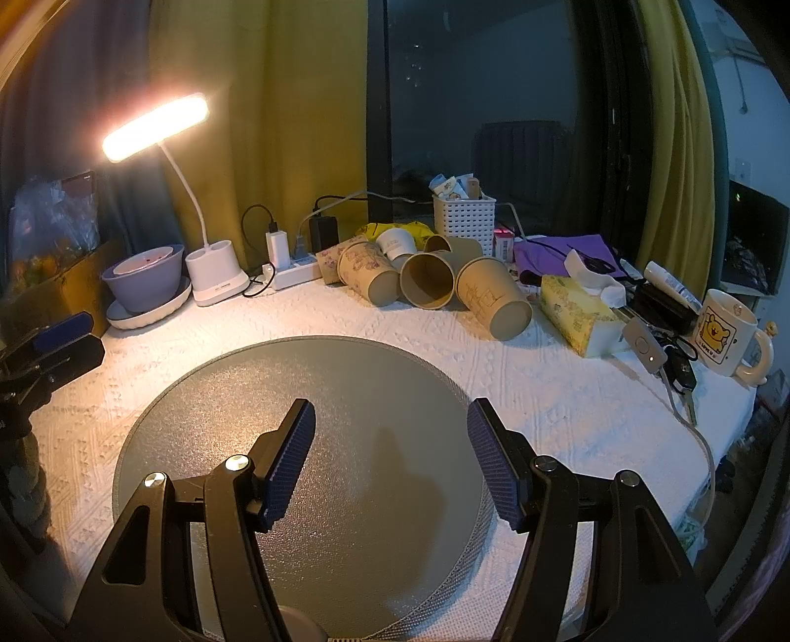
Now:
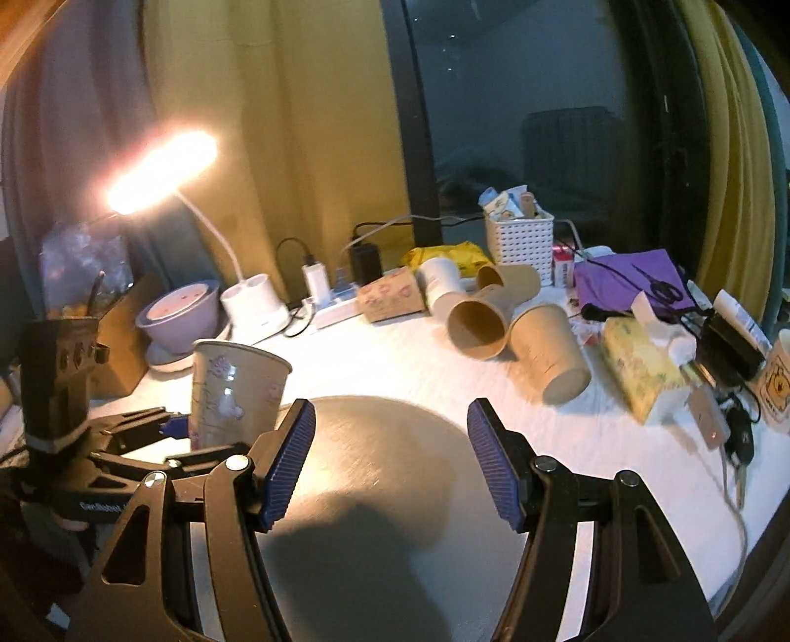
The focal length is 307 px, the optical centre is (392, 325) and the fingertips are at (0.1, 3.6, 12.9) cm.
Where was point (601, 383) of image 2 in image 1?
[541, 326]
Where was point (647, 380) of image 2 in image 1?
[582, 315]
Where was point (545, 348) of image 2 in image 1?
[490, 285]
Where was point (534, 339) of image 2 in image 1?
[480, 279]
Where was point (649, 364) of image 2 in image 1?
[583, 306]
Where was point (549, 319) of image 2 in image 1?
[493, 267]
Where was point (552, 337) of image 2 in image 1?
[496, 278]
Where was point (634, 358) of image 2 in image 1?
[569, 301]
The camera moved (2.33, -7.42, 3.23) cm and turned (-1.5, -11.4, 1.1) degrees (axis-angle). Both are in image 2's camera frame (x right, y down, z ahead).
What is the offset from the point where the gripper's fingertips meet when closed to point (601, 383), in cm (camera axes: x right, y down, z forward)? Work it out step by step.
Same point in image 1: (541, 326)
Lens distortion: too large to triangulate
Estimated depth ≈ 27.3 cm
Right of the camera ≈ 22.8 cm
Down from the camera ≈ 6.3 cm
Offset = (right, down, depth) - fingertips = (22.8, 6.3, 27.3) - (0.1, 3.6, 12.9) = (22.7, 2.7, 14.4) cm
Between the fingers? no
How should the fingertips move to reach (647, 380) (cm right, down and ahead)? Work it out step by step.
Same point in image 1: (582, 315)
Lens distortion: too large to triangulate
Estimated depth ≈ 20.9 cm
Right of the camera ≈ 23.9 cm
Down from the camera ≈ 5.1 cm
Offset = (right, down, depth) - fingertips = (23.9, 5.1, 20.9) - (0.1, 3.6, 12.9) = (23.8, 1.5, 8.0) cm
Between the fingers? no
